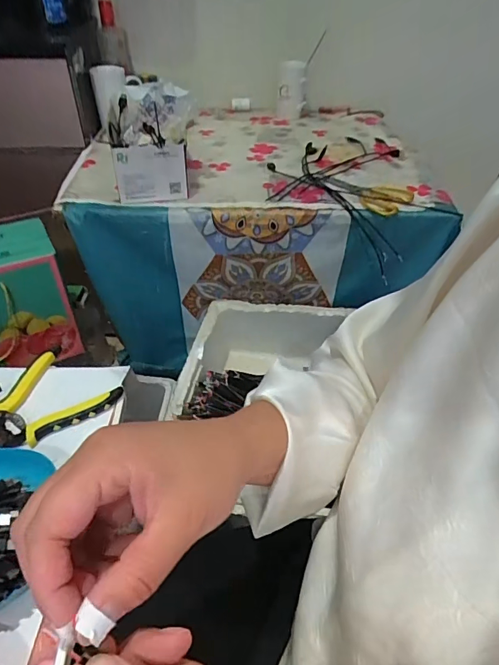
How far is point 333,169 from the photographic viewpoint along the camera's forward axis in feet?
2.979

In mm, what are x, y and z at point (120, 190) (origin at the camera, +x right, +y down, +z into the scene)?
(-229, -249, 784)

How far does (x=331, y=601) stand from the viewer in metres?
0.281

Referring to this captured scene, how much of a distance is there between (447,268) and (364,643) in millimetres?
213

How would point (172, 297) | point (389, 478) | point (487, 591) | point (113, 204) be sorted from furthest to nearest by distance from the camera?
1. point (172, 297)
2. point (113, 204)
3. point (389, 478)
4. point (487, 591)

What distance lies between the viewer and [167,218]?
77.6cm

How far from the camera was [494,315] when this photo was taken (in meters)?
0.229

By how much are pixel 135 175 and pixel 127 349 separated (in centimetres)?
35.9

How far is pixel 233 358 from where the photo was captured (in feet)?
3.275

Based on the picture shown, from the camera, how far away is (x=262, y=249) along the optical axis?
0.825 metres

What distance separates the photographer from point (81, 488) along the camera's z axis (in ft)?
0.602

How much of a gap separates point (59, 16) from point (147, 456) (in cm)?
98.6

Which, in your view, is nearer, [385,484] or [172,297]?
[385,484]

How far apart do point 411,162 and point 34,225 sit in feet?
2.585

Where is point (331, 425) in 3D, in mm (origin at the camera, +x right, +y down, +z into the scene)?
(55, 63, 292)

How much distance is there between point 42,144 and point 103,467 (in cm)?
90.8

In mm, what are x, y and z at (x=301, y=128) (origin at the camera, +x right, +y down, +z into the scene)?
(129, -506, 1122)

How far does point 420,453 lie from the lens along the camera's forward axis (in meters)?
0.242

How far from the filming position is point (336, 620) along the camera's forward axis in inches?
10.40

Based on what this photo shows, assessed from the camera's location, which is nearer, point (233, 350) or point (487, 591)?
point (487, 591)

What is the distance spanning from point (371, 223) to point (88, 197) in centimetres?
50.1

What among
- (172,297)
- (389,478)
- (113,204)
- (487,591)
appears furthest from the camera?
(172,297)

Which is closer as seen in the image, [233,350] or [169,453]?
[169,453]
